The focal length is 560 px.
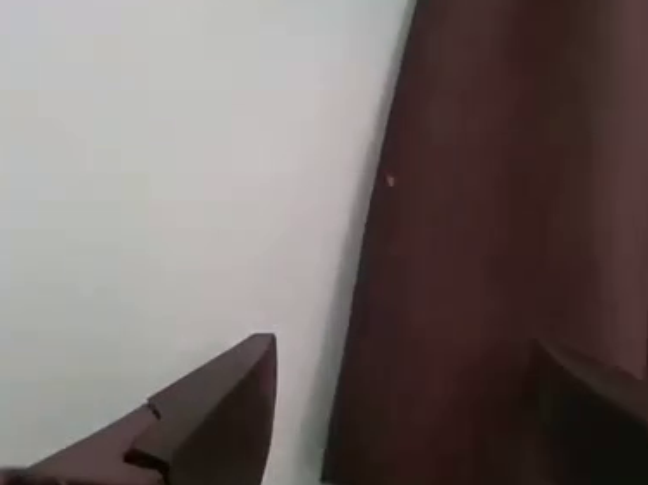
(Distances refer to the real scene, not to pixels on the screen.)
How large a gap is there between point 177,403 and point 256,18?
11.6 centimetres

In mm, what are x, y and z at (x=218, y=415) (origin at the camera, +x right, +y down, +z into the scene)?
(-13, 22, 71)

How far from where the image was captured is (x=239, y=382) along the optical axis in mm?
81

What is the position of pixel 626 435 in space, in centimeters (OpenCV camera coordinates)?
(3.9, 2.5, 7.0)

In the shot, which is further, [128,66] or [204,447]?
[128,66]

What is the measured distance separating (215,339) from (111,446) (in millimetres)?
61

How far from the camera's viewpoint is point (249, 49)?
15.1 centimetres

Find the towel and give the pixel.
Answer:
[533,211]

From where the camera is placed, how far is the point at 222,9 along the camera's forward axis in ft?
0.503

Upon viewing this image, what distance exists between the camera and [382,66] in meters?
0.162

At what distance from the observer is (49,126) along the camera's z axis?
13.0 centimetres

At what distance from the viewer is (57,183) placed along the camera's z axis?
12.7cm

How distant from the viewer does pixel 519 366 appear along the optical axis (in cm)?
11.8

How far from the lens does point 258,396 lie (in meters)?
0.088

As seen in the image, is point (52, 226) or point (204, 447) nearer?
point (204, 447)

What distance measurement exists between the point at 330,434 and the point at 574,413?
0.057 meters

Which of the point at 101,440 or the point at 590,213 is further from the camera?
the point at 590,213
